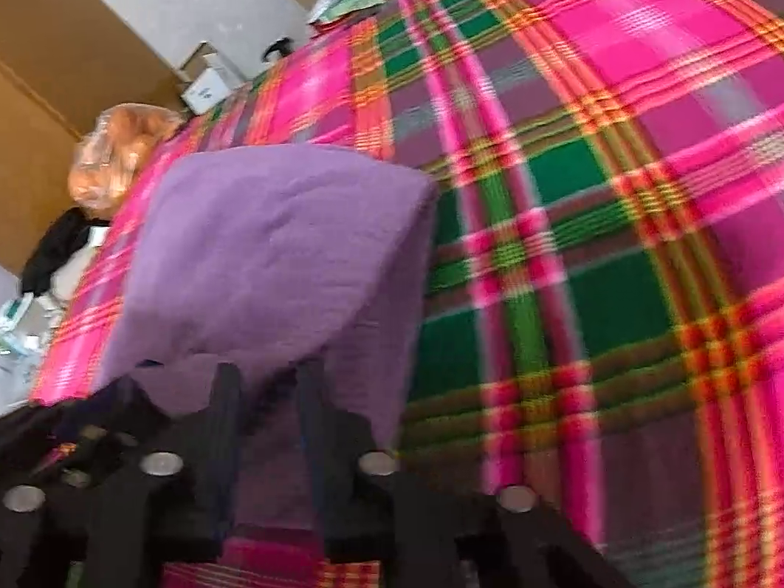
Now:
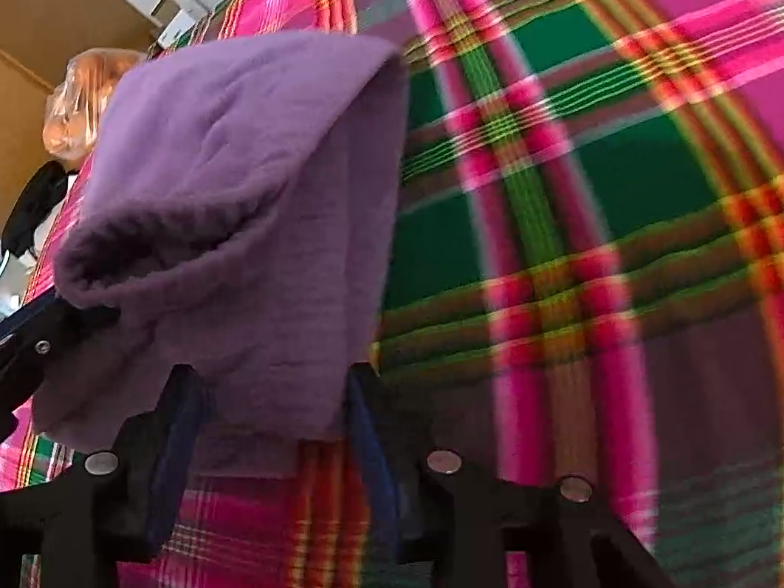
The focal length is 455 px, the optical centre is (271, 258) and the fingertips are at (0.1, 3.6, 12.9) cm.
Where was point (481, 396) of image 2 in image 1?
[473, 473]
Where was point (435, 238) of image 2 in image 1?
[446, 347]
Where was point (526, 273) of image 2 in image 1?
[516, 380]
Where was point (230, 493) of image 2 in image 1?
[270, 541]
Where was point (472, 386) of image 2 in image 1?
[466, 466]
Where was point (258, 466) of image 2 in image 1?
[296, 520]
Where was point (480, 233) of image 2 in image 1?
[483, 345]
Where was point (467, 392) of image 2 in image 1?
[464, 471]
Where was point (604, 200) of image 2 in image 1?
[584, 326]
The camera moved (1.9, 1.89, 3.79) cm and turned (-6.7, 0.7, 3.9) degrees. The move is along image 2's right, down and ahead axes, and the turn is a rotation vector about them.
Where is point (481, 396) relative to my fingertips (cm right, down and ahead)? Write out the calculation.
Same point in image 1: (473, 473)
Lens distortion: too large to triangulate
Depth by eye ≈ 11.6 cm
Right of the camera ≈ 6.0 cm
Down from the camera ≈ 4.0 cm
Offset = (right, down, depth) - fingertips = (6.0, 4.0, 11.6) - (0.1, 3.6, 12.9) = (5.9, 0.4, -1.3) cm
If I closed now, would that point be between the fingertips? no
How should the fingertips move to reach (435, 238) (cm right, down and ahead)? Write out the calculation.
Same point in image 1: (446, 347)
Lens distortion: too large to triangulate
Depth by eye ≈ 15.8 cm
Right of the camera ≈ 6.0 cm
Down from the camera ≈ -0.7 cm
Offset = (right, down, depth) - fingertips = (6.0, -0.7, 15.8) - (0.1, 3.6, 12.9) = (5.9, -4.3, 2.9) cm
If I closed now, would that point be between the fingertips? no
